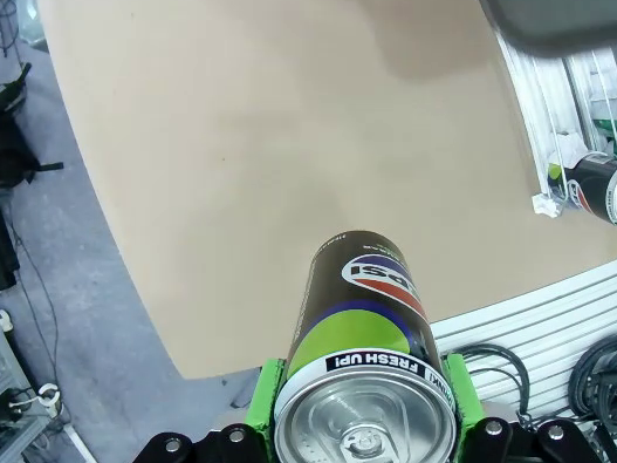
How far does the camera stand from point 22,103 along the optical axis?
54.42 inches

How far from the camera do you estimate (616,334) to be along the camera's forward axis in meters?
0.60

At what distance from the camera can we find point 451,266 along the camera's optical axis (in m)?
0.45

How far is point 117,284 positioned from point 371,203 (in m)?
1.37

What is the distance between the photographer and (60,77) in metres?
0.44

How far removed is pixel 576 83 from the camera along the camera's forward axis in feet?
1.22

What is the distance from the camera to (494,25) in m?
0.37

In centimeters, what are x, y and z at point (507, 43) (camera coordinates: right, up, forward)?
(20.4, 19.3, 37.3)

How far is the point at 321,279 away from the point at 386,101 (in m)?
0.29

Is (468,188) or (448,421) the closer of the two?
(448,421)

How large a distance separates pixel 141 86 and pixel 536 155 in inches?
17.26

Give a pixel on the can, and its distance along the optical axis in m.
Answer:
(362,338), 0.118 m

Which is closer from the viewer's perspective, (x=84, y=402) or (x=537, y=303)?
(x=537, y=303)

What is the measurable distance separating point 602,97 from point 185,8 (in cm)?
46.3

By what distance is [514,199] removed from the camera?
424mm

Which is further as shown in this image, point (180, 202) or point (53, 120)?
point (53, 120)

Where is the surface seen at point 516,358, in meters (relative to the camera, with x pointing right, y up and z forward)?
(0.347, -0.206, 0.626)

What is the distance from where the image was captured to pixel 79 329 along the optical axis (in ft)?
5.31
